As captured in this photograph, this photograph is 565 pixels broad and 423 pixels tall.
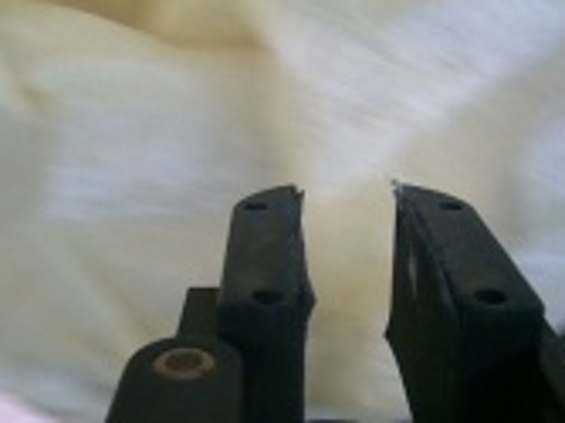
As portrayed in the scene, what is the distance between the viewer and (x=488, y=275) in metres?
0.084

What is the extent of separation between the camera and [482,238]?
0.093 metres

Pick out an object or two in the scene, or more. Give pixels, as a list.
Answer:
- blurred bag [65, 59]

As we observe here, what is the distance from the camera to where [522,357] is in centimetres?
7.7

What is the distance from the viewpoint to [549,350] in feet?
0.247
